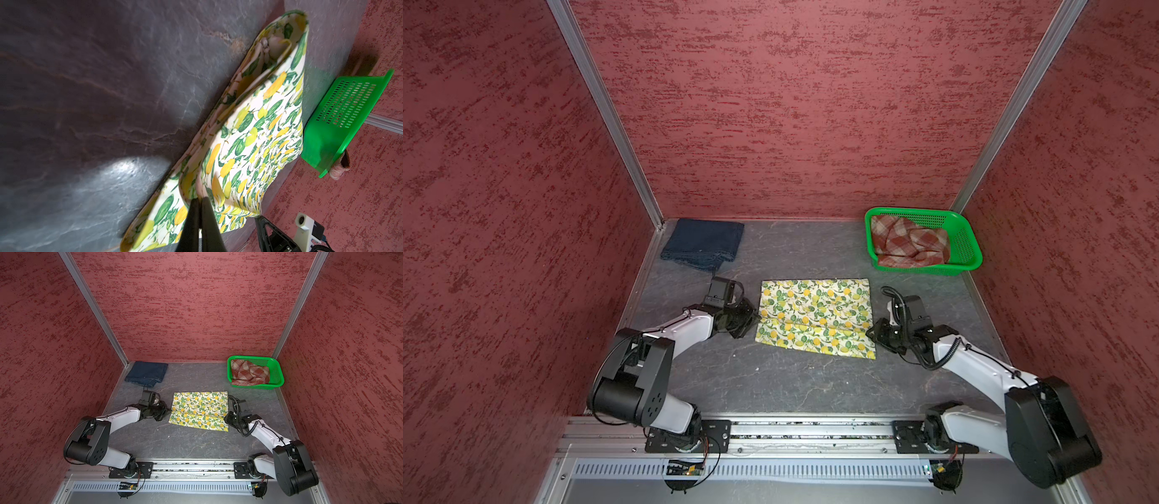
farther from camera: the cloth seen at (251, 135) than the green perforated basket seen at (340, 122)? No.
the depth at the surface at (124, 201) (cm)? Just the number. 9.6
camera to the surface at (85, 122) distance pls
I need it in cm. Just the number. 6.3
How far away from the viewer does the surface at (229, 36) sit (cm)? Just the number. 9.7
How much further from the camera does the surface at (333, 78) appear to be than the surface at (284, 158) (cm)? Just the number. 8.0
